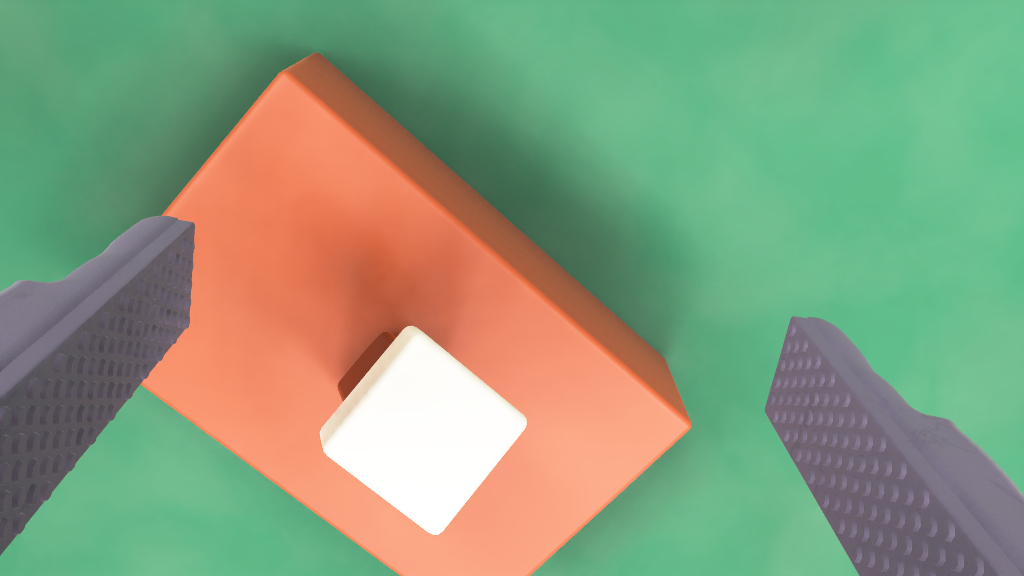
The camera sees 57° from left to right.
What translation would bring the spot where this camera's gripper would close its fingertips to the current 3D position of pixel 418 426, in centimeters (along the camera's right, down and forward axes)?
(-1.4, 2.0, -2.3)

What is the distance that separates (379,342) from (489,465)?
0.060m

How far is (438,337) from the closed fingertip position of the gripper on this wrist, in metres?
0.040

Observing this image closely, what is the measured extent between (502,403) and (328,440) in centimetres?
3.5

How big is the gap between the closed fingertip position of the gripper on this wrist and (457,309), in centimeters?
3.6

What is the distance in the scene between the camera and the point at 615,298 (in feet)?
0.953

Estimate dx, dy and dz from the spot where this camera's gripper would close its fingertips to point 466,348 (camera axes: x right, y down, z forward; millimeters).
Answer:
(-7, 9, 38)

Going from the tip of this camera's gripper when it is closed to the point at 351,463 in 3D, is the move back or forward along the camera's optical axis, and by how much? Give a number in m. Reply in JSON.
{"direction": "back", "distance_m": 0.025}

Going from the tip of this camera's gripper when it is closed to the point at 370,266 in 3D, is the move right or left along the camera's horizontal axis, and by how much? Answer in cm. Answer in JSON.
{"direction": "left", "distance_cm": 3.1}

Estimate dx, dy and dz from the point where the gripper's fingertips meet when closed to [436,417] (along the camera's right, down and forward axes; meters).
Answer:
(-0.010, 0.018, -0.022)

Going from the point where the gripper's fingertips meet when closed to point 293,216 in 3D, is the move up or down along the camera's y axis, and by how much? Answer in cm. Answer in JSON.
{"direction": "up", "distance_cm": 2.5}

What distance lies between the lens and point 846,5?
263 mm

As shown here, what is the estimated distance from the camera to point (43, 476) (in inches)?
5.45

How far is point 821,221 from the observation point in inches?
11.16

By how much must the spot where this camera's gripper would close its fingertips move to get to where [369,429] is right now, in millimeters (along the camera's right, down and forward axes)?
(-23, 20, -25)

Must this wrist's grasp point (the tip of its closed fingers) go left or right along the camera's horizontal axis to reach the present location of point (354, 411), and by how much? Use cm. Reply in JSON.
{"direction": "left", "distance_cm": 2.6}

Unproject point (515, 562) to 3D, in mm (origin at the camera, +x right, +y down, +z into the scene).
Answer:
(1, 78, 269)

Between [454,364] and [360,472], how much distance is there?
0.090 ft

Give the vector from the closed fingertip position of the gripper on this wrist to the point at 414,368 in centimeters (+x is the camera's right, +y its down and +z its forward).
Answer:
(-1.4, 0.9, -2.4)

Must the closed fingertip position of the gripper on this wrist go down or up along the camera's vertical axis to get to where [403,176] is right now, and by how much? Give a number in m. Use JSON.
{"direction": "up", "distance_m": 0.034}
